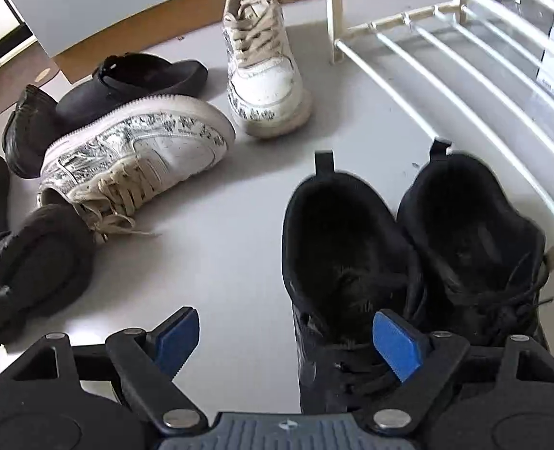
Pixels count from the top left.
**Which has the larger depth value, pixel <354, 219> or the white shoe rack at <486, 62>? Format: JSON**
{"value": "white shoe rack at <486, 62>"}

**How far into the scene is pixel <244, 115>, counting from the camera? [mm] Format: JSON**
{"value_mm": 413}

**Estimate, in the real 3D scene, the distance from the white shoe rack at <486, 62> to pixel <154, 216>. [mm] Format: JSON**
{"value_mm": 520}

